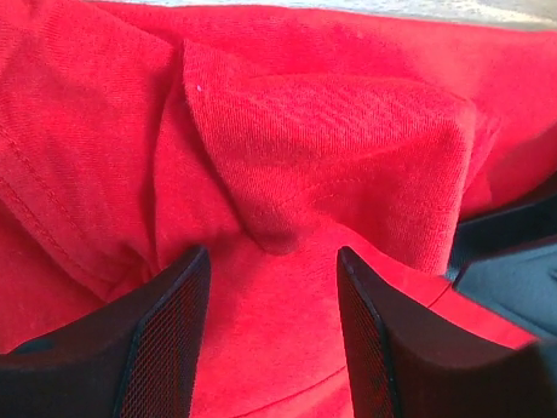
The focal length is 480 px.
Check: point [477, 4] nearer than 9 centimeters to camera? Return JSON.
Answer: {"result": false}
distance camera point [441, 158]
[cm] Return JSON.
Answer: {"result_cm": 12.7}
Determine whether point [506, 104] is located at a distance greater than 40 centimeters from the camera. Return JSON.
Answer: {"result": false}
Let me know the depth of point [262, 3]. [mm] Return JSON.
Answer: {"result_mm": 148}
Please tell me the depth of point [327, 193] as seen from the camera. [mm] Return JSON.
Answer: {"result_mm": 144}
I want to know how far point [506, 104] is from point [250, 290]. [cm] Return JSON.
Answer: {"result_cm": 15.1}
